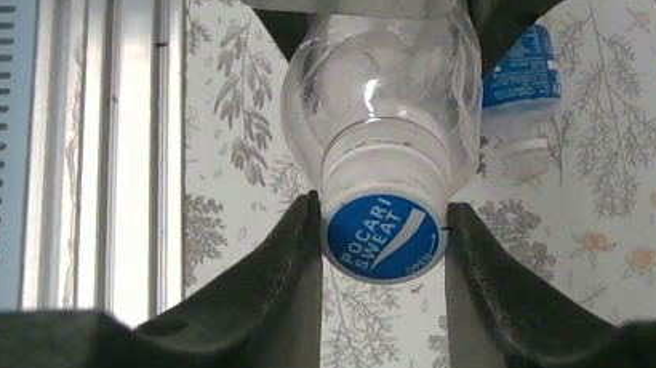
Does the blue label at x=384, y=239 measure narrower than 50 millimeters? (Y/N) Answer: Y.
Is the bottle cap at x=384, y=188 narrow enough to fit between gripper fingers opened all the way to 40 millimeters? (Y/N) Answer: Y.
